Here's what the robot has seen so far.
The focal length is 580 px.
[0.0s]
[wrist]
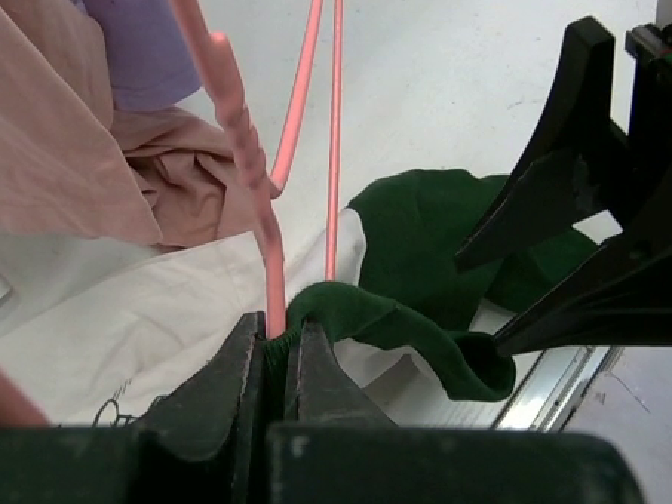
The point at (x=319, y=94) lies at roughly 545 millimeters from the camera.
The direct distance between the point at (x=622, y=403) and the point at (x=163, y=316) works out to 356 millimeters.
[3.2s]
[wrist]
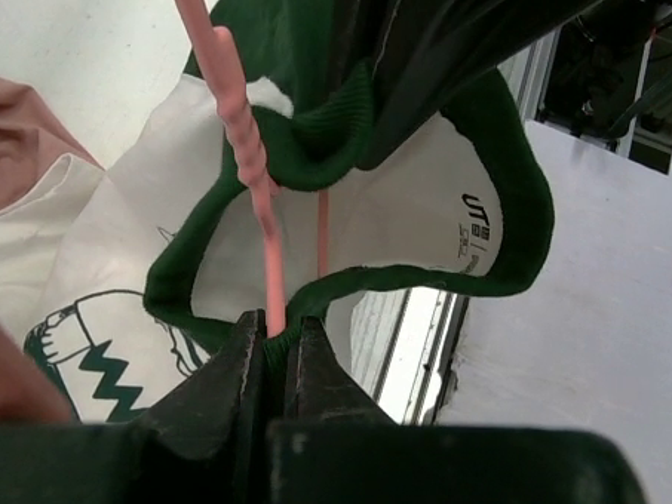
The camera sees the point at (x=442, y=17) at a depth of 106 millimeters.
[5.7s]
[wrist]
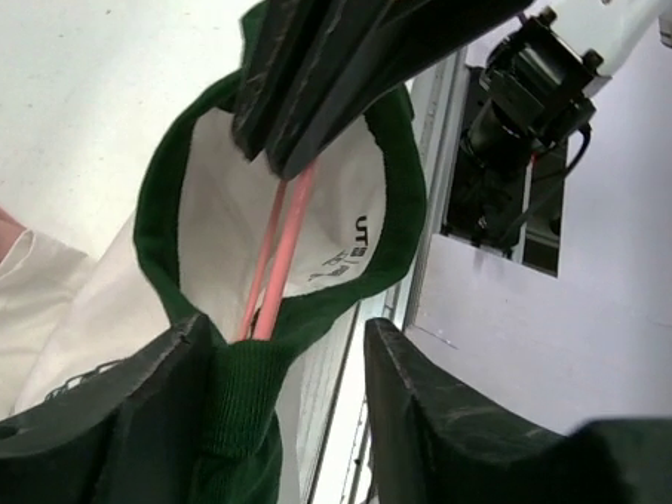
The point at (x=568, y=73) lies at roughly 429 millimeters from the camera.
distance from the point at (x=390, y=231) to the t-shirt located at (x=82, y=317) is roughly 271 millimeters
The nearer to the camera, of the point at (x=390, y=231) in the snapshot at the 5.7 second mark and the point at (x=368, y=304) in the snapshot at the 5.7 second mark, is the point at (x=390, y=231) in the snapshot at the 5.7 second mark.
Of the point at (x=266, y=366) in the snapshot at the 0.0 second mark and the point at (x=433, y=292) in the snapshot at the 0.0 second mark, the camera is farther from the point at (x=433, y=292) in the snapshot at the 0.0 second mark.
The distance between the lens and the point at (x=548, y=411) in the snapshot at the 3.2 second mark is 397 millimeters.
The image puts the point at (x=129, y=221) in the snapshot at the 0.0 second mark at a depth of 308 millimeters.
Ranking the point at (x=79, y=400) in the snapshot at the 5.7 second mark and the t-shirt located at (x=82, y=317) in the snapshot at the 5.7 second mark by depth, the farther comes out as the t-shirt located at (x=82, y=317) in the snapshot at the 5.7 second mark.
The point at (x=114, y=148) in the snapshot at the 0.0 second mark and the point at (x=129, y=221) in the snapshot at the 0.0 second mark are 45 millimeters apart.
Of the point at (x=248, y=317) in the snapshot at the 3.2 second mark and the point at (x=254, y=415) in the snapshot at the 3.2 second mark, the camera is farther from the point at (x=248, y=317) in the snapshot at the 3.2 second mark.
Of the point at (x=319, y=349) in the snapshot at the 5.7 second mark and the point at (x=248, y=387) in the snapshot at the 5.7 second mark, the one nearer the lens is the point at (x=248, y=387) in the snapshot at the 5.7 second mark.
